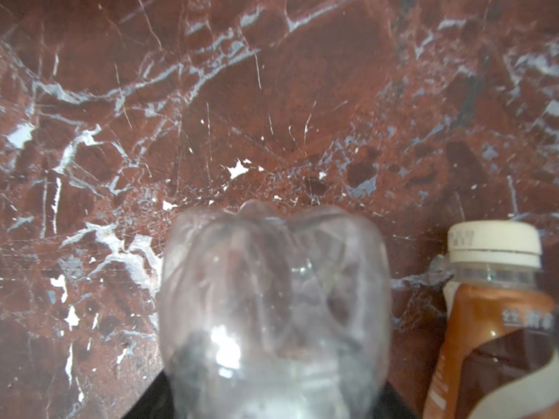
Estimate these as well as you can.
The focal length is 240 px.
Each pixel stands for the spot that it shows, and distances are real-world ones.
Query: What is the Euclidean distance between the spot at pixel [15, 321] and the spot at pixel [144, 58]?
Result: 19 cm.
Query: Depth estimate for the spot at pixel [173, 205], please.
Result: 15 cm.
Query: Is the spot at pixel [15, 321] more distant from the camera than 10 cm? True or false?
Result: True.
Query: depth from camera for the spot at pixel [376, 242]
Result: 14 cm.
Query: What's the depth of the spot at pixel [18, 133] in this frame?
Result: 16 cm.
